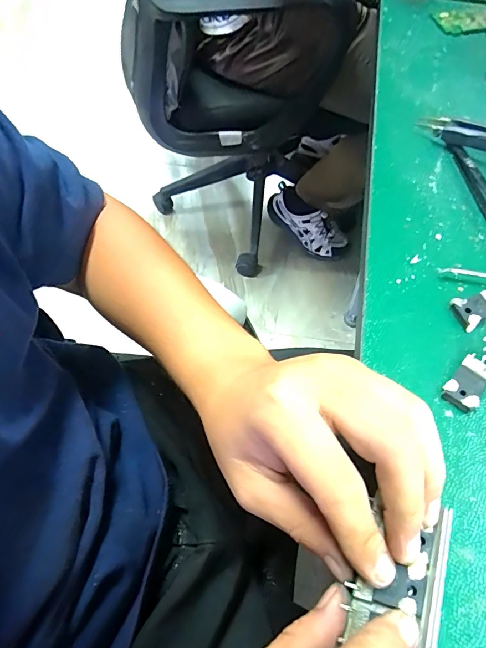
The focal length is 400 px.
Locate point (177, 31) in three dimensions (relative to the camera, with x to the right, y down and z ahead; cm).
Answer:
(-10.6, -50.3, 79.2)

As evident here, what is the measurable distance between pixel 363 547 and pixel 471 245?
0.20 meters

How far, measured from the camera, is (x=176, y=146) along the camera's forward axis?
91.3 centimetres

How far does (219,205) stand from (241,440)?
128.6 cm

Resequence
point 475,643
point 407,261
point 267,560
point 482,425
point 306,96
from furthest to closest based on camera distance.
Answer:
1. point 306,96
2. point 267,560
3. point 407,261
4. point 482,425
5. point 475,643

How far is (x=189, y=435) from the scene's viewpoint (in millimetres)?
383

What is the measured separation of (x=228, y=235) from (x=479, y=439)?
1.22m

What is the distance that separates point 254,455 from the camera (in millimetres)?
168

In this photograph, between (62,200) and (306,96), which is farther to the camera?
(306,96)

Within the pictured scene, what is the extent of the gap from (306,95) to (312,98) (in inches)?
0.54

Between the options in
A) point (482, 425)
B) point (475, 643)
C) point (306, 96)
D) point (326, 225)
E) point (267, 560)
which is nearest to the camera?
point (475, 643)

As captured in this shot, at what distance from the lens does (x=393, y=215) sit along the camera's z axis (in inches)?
10.27

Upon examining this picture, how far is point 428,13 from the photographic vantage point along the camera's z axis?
40.1cm

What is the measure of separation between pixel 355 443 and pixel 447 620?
88 millimetres

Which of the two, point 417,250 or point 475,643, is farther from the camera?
point 417,250

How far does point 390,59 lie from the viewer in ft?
1.17

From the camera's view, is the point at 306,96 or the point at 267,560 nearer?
the point at 267,560

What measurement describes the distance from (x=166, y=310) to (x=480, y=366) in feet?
0.64

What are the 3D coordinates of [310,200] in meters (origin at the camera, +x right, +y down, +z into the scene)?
(0.189, -0.323, 1.111)

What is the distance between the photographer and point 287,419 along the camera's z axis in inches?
5.77

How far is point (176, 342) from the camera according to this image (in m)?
0.25

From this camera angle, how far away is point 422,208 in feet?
0.86

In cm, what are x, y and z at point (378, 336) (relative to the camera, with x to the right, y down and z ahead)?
(7.7, 0.8, 21.7)
